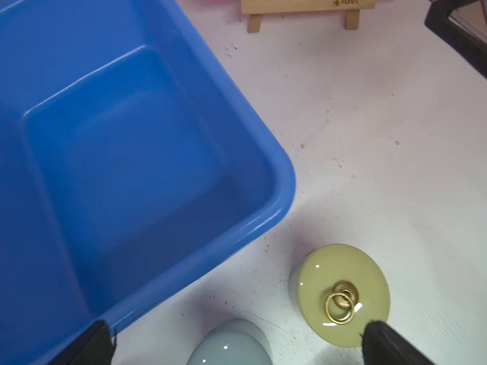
Measured along the approach axis, the fingertips are short of the yellow canister at 344,293 by 10 cm.
The horizontal offset in the image from the tool tip to the yellow canister at 344,293 is 9 cm to the right.
